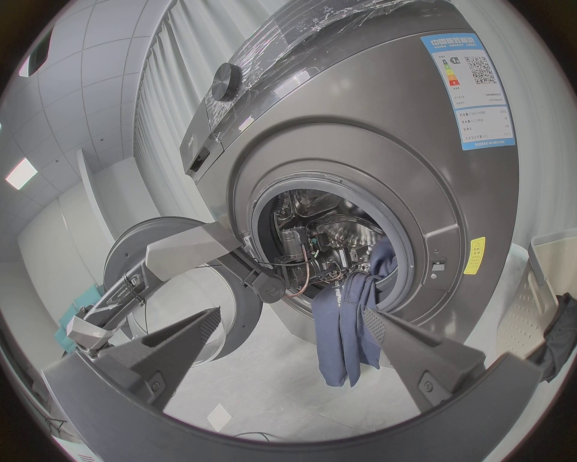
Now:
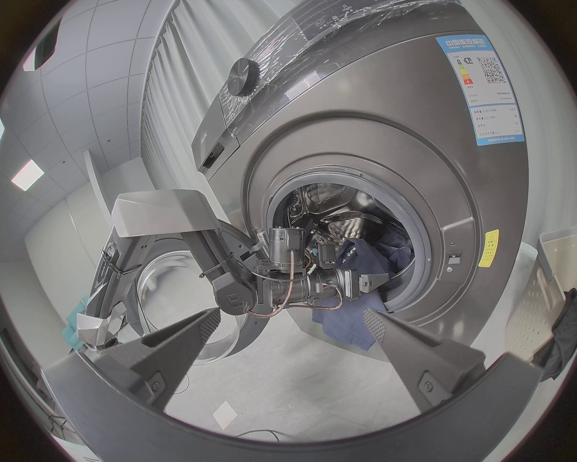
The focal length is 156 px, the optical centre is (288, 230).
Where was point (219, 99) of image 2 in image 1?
[205, 103]
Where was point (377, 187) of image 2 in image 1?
[357, 194]
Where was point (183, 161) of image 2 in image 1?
[175, 161]
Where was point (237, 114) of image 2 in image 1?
[221, 119]
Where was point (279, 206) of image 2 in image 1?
[263, 211]
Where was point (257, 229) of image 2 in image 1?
[244, 233]
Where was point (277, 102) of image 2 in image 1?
[258, 107]
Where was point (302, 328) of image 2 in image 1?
[292, 330]
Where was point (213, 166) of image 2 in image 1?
[200, 170]
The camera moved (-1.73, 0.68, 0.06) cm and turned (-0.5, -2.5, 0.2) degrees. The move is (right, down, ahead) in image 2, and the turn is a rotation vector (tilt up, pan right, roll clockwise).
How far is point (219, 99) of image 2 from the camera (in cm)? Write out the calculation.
Same point in image 1: (205, 103)
Lens distortion: too large to triangulate
Depth ~ 22.2 cm
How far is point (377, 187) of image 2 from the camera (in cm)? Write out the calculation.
Same point in image 1: (357, 194)
Lens distortion: too large to triangulate
Depth ~ 16.9 cm
